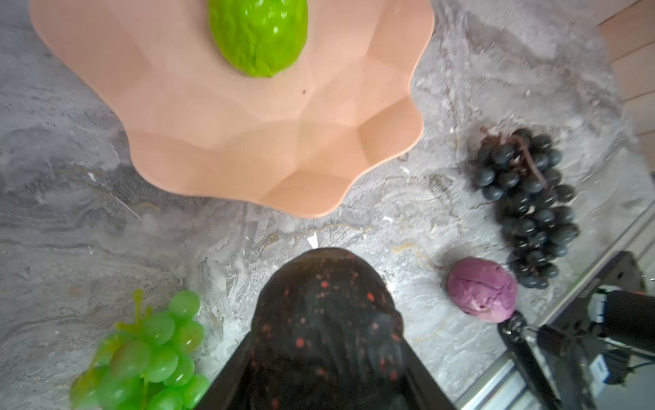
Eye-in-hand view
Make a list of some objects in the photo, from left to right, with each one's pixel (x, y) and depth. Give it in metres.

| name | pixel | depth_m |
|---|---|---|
| green fruit | [112, 391] | 0.124 |
| green fruit | [134, 357] | 0.127 |
| green grape bunch | [146, 364] | 0.129 |
| green fruit | [157, 329] | 0.140 |
| green fruit | [164, 361] | 0.138 |
| green fruit | [185, 370] | 0.151 |
| green fruit | [186, 304] | 0.154 |
| green fruit | [187, 336] | 0.149 |
| green fruit | [193, 392] | 0.152 |
| green fruit | [259, 38] | 0.161 |
| pink scalloped bowl | [294, 141] | 0.205 |
| purple ball | [481, 288] | 0.218 |
| black grape bunch | [519, 174] | 0.233 |

